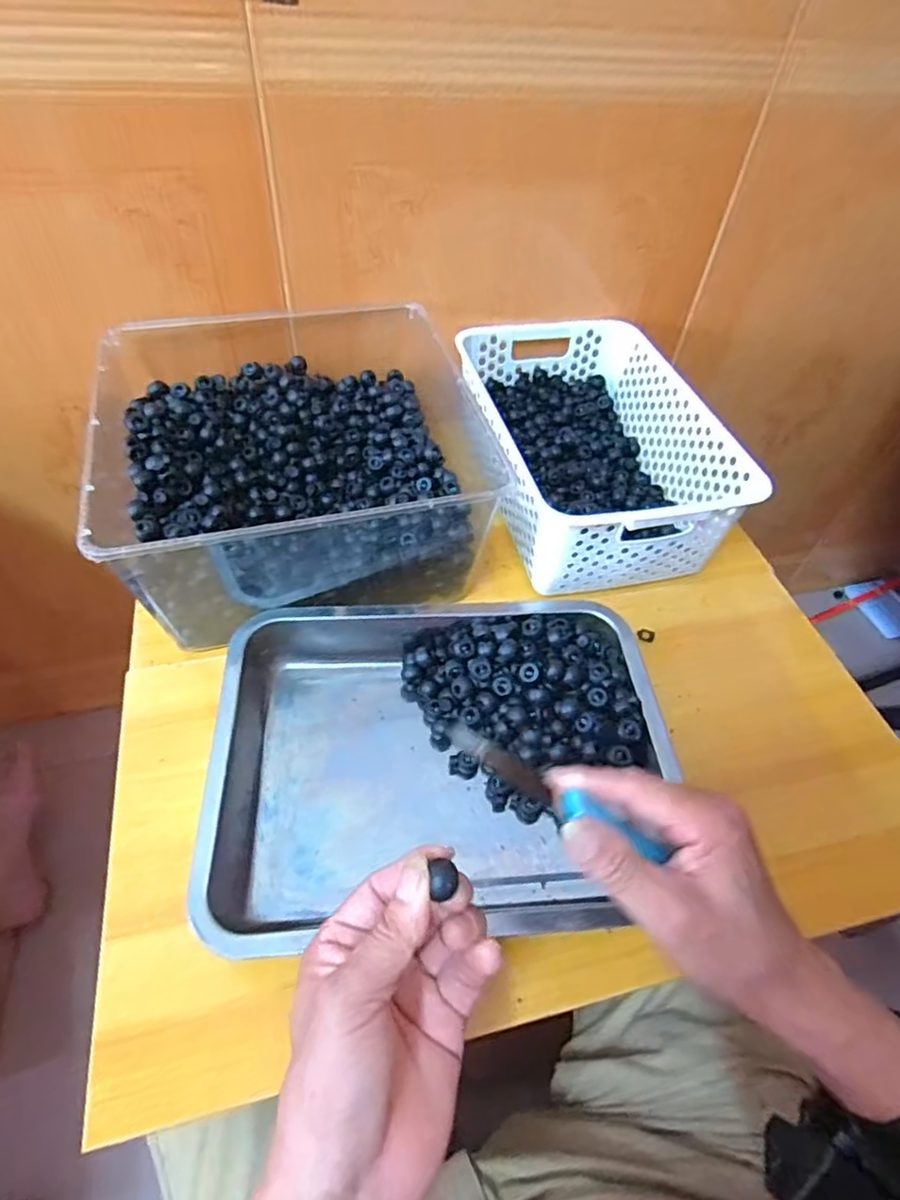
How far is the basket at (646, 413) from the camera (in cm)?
62.0
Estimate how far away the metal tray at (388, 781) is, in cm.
45.1
